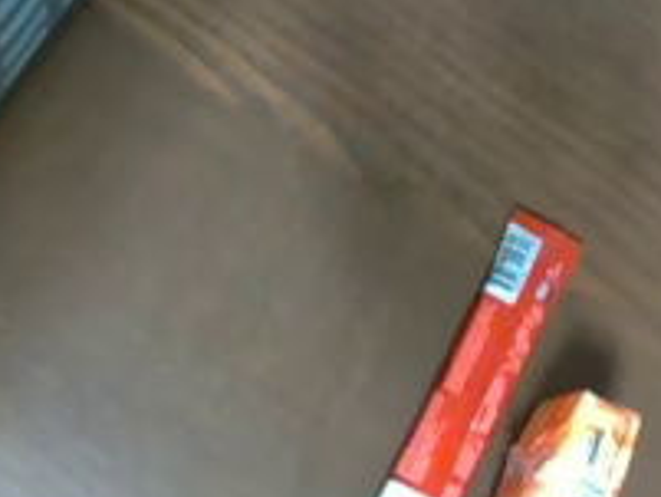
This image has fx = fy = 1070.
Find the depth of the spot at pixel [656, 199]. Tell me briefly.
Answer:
Looks like 46.3 cm.
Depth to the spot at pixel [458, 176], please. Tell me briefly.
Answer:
Roughly 45.4 cm from the viewpoint.
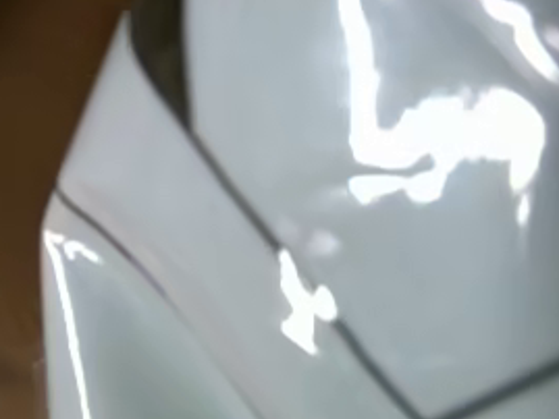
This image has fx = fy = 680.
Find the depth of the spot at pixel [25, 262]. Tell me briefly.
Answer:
Looks like 35.2 cm.
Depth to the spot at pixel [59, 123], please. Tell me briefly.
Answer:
Roughly 38.0 cm from the viewpoint.
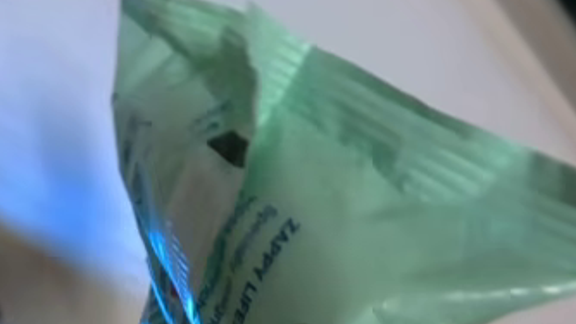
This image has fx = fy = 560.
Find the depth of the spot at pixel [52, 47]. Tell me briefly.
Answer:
Looks like 23.1 cm.
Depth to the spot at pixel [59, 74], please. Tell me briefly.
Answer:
Roughly 23.8 cm from the viewpoint.
